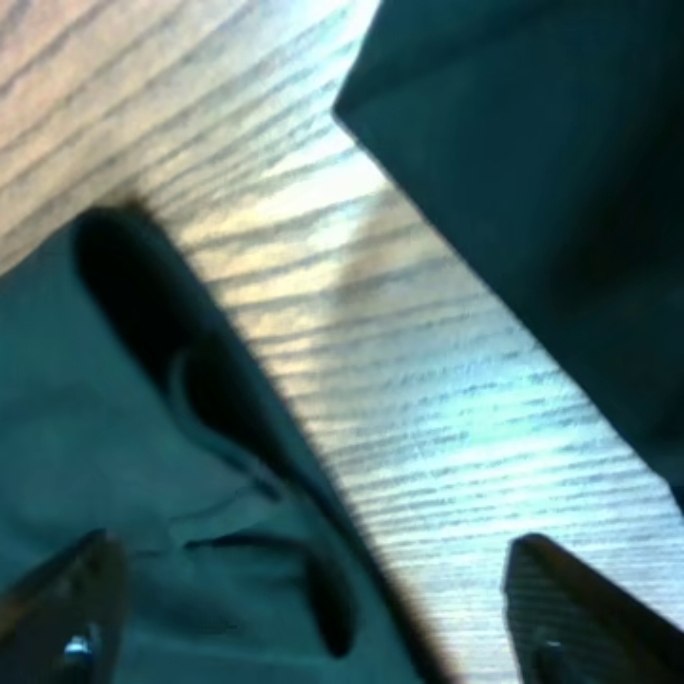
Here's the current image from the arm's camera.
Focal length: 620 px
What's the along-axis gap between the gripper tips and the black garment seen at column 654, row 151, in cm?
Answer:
About 3.3 centimeters, forward only.
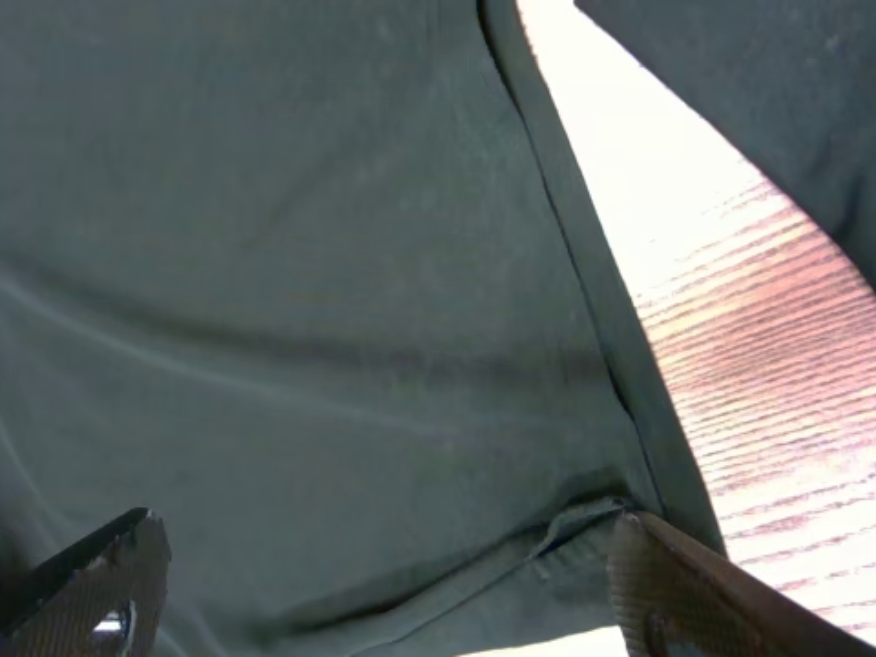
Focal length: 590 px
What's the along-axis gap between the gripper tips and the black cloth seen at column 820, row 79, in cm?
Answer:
About 10.9 centimeters, forward only.
